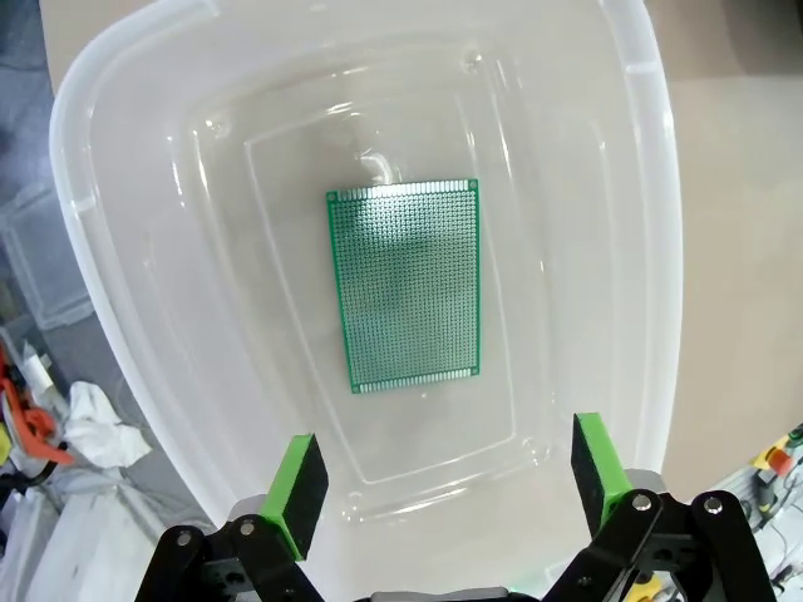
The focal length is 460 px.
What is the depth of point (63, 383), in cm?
121.2
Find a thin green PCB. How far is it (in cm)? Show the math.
Pixel: (405, 238)
Opposite edges: (338, 293), (479, 277)
Size in pixels = √((479 − 338)² + (293 − 277)²) = 142 px
Actual size ≈ 8.1 cm
Depth = focal length × actual size / size in pixels = 460 × 8.1 / 142 = 26.2 cm
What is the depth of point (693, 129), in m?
0.25
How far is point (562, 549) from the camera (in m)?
0.40
